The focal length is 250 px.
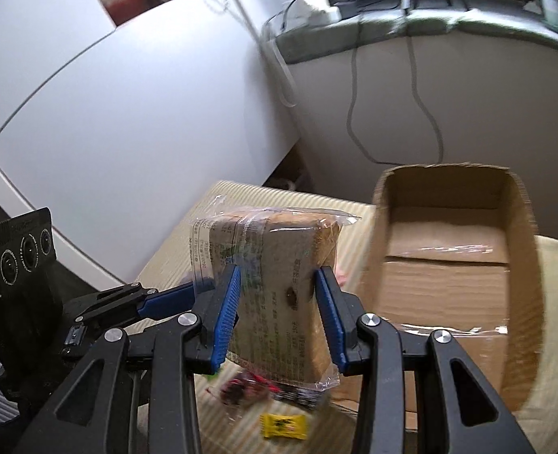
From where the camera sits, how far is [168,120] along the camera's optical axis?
0.423 metres

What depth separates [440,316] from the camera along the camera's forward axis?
7.71 inches

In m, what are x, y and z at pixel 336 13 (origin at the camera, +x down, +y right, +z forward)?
(-0.453, 0.128, 0.377)

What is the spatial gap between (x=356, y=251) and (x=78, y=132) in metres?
0.467

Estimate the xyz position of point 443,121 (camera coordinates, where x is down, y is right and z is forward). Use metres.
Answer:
(-0.218, 0.356, 0.415)

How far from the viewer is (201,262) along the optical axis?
0.140 metres

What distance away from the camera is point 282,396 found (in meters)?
0.208

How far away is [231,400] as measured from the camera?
0.731 feet

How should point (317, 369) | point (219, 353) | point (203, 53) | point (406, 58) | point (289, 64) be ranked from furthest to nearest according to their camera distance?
point (289, 64) > point (203, 53) > point (406, 58) > point (317, 369) > point (219, 353)

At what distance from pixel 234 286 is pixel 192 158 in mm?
458

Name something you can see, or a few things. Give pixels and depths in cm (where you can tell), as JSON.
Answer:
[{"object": "white cabinet", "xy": [110, 95], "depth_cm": 31.7}, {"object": "yellow sachet", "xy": [282, 425]}, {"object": "open cardboard box", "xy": [519, 261]}]

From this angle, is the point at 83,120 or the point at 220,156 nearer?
the point at 83,120

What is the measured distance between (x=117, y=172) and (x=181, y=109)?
18.0 centimetres

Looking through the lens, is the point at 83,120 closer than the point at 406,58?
Yes

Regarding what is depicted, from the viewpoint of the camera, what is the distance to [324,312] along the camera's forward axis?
0.090 metres

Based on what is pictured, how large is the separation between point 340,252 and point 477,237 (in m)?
0.171

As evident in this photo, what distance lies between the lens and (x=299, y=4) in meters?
0.378

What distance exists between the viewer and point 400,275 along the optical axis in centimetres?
24.2
